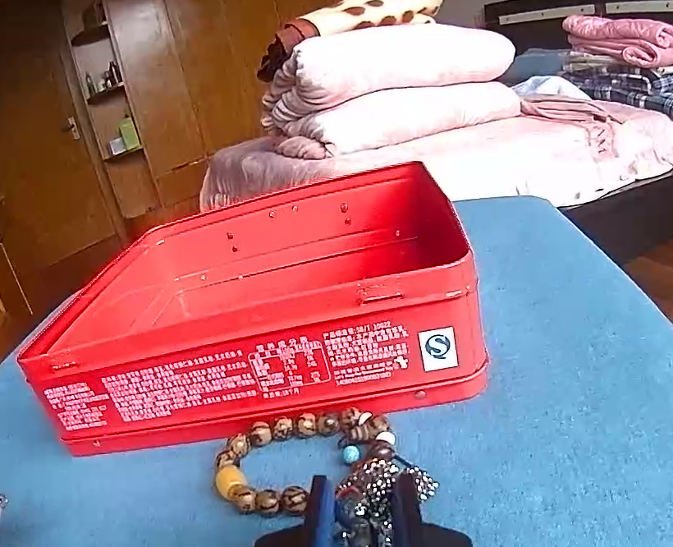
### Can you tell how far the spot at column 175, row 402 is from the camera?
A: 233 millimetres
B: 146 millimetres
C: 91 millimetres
A

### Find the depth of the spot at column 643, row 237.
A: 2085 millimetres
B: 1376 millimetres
B

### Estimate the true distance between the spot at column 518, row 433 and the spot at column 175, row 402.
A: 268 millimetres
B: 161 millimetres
B

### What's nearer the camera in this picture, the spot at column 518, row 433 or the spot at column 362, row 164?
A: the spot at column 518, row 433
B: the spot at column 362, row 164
A

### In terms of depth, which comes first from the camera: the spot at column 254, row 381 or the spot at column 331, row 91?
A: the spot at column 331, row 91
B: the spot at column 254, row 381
B

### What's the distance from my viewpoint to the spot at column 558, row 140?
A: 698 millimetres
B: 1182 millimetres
B

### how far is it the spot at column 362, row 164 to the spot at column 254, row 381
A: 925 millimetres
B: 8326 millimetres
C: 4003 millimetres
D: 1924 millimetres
A

